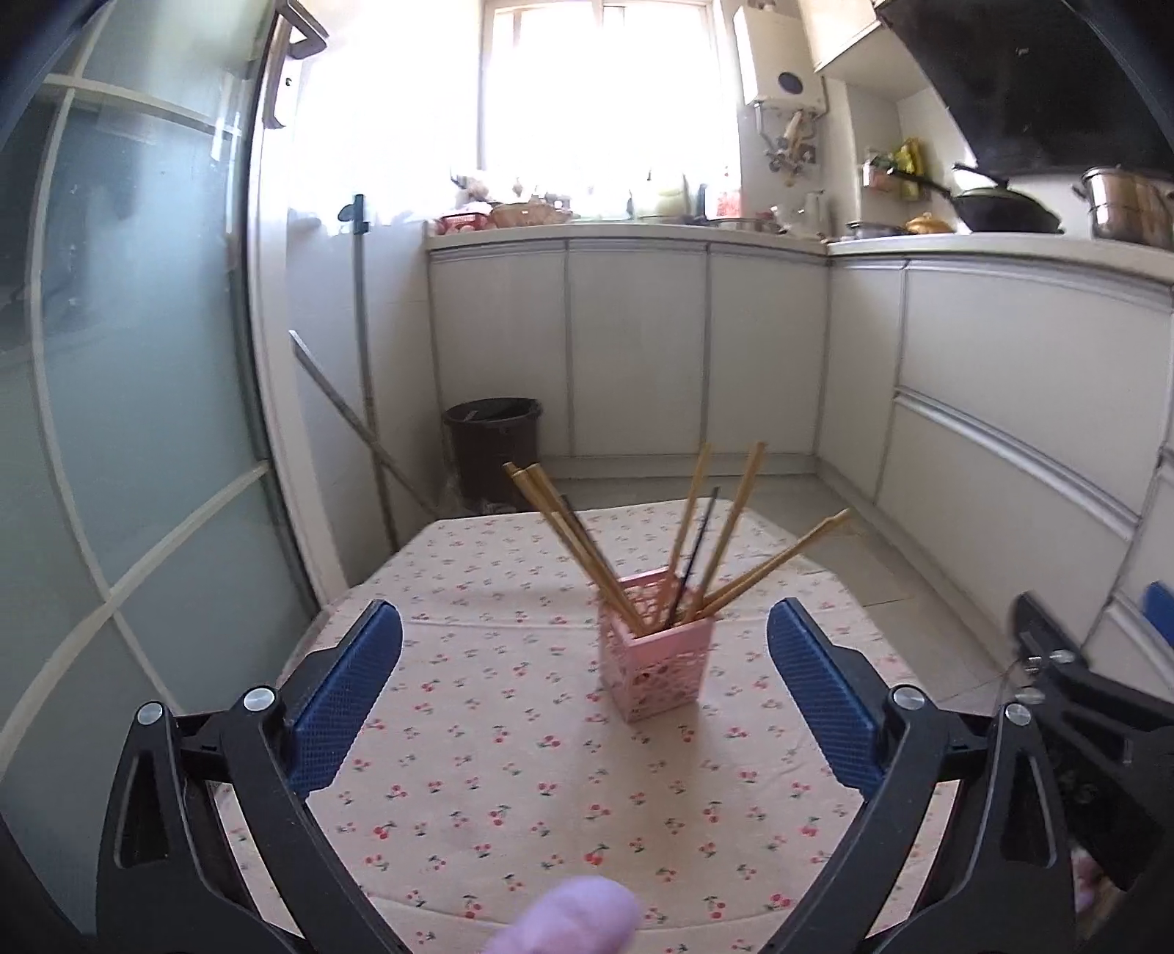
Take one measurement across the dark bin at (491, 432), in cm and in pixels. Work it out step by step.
Real size ≈ 21.1 cm
Edge pixels: (455, 458), (537, 451)
Size in the image = √((537 − 455)² + (458 − 451)²) = 82 px
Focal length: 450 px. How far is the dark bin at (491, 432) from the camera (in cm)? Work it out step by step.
Depth = focal length × real size ÷ size in the image = 450 × 21.1 ÷ 82 = 115.8 cm
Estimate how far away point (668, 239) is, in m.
1.138
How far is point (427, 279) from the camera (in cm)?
116.2
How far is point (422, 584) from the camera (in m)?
0.523
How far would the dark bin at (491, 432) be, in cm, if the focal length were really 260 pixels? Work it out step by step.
Depth = focal length × real size ÷ size in the image = 260 × 21.1 ÷ 82 = 66.9 cm
